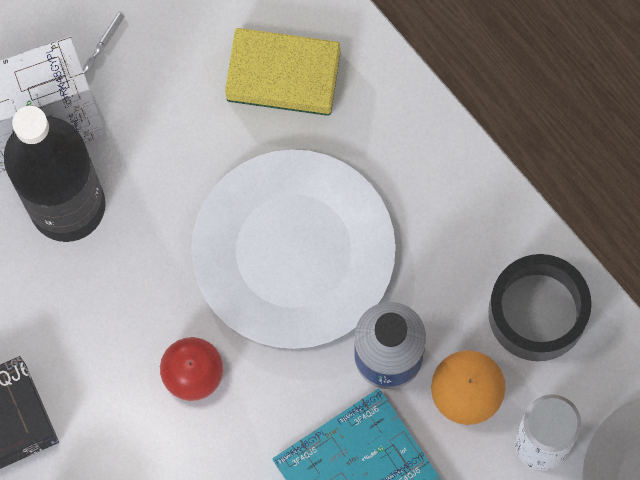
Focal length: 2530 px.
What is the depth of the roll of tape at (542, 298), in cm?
243.5
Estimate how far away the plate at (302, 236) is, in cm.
249.2
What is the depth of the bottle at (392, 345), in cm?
234.9
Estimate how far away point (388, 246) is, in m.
2.472
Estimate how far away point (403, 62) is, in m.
2.529
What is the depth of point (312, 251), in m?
2.483
